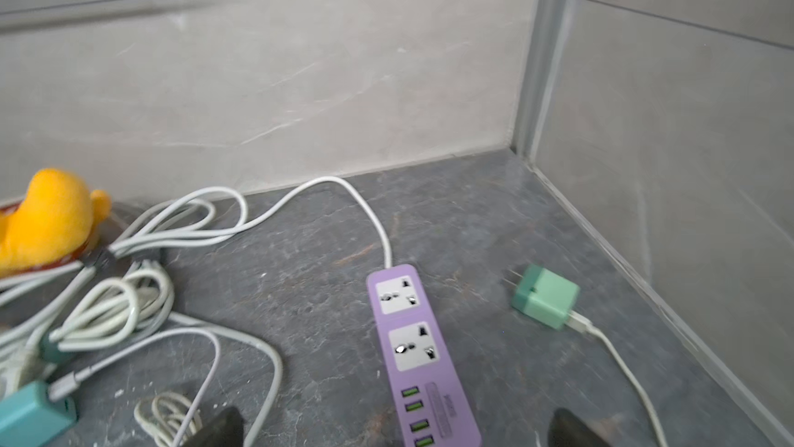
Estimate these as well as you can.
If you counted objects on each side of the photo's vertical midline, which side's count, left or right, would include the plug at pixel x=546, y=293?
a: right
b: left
a
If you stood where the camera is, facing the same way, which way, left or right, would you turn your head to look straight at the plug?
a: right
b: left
a
